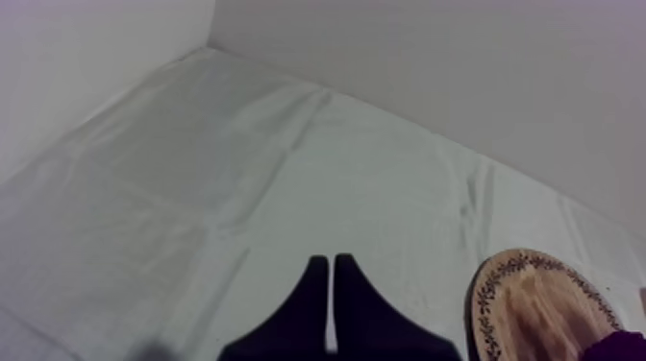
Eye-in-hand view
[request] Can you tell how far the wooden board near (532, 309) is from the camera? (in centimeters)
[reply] 34.7 centimeters
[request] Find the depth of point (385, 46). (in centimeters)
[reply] 56.4 centimeters
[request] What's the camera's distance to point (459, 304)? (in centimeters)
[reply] 34.5 centimeters
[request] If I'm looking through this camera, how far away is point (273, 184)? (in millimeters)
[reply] 418 millimeters
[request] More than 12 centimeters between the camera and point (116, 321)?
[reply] yes
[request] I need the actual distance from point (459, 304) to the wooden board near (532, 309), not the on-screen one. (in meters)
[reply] 0.094 meters
